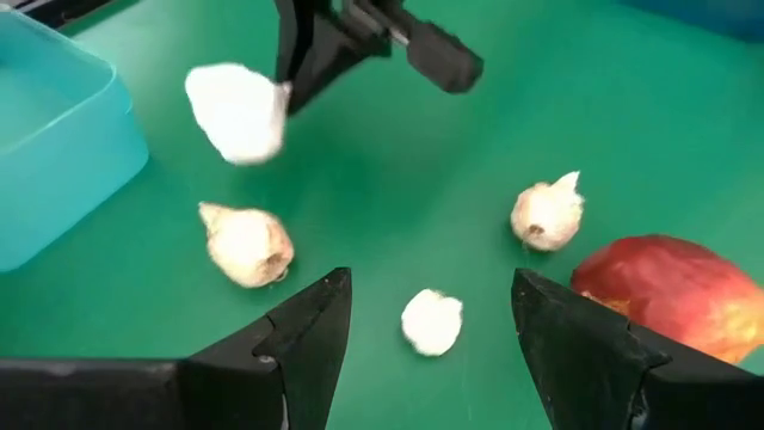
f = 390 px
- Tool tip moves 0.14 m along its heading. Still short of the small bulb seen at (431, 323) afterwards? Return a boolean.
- false
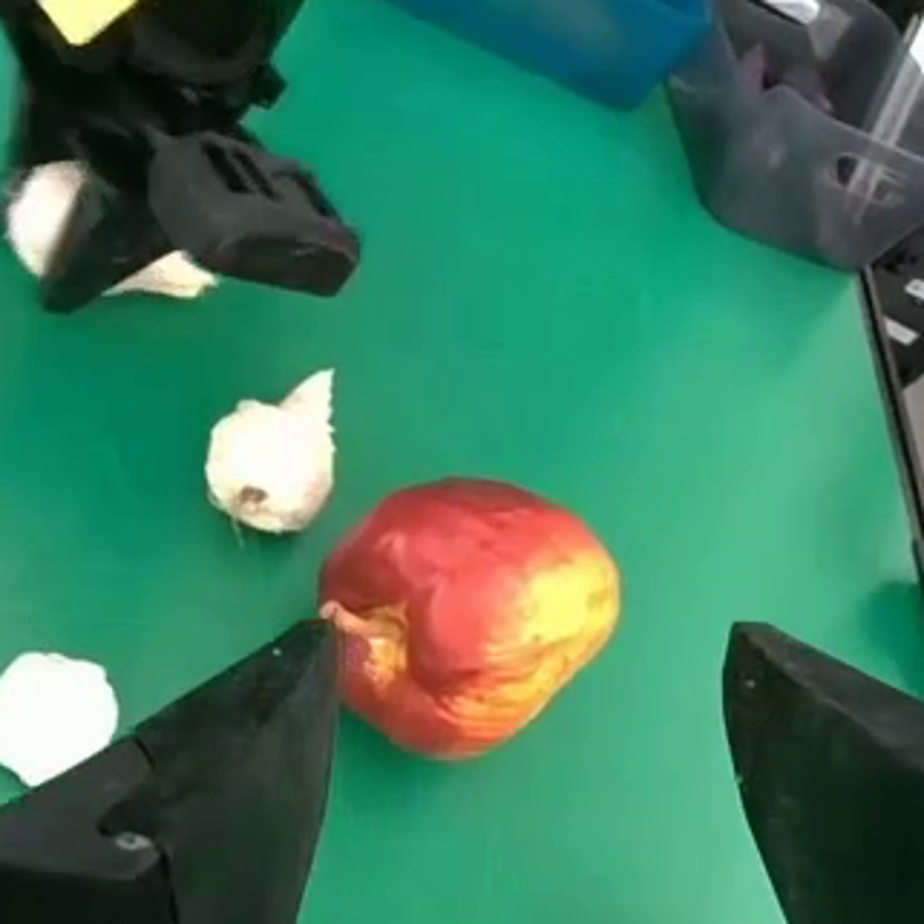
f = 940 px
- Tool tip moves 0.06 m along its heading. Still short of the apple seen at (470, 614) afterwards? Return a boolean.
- true
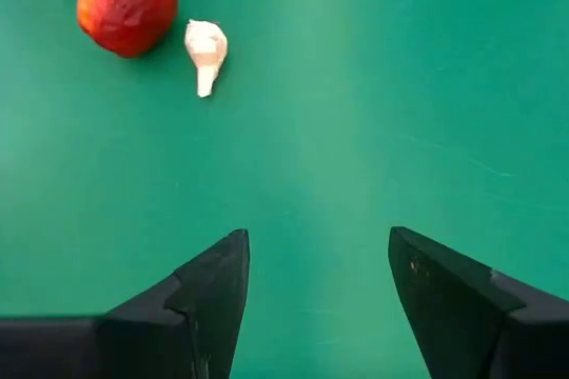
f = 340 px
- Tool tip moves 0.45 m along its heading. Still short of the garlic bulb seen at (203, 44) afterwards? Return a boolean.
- false
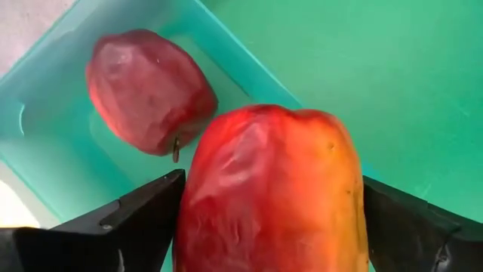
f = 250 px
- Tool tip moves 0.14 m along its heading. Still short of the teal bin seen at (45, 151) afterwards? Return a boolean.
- false
